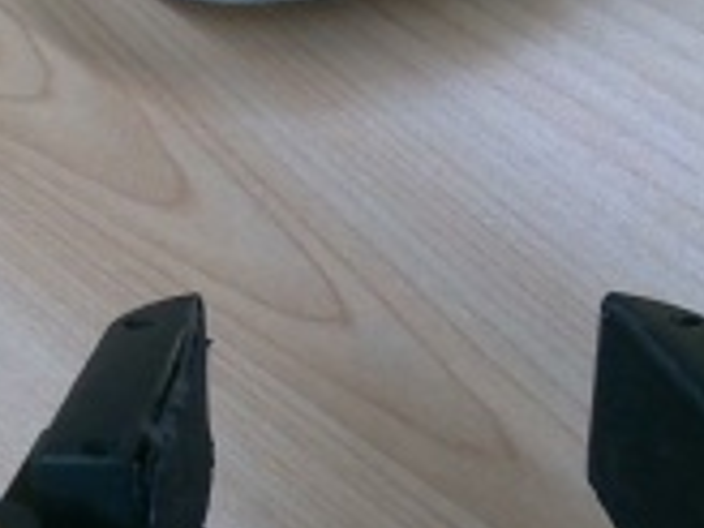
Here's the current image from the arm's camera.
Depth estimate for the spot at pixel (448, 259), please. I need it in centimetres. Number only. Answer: 17.9
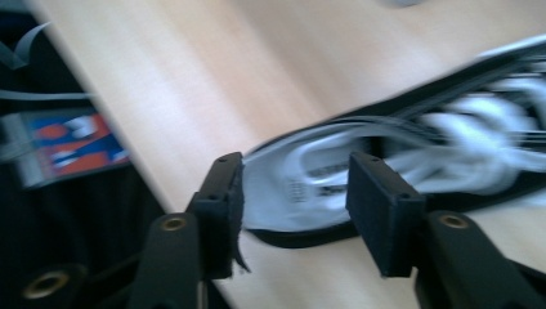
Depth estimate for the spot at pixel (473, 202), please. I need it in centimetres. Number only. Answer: 16.8
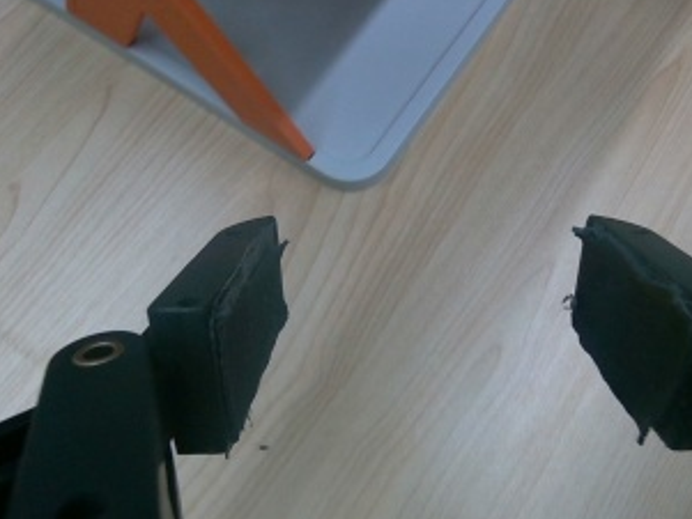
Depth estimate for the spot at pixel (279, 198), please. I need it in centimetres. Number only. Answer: 24.4
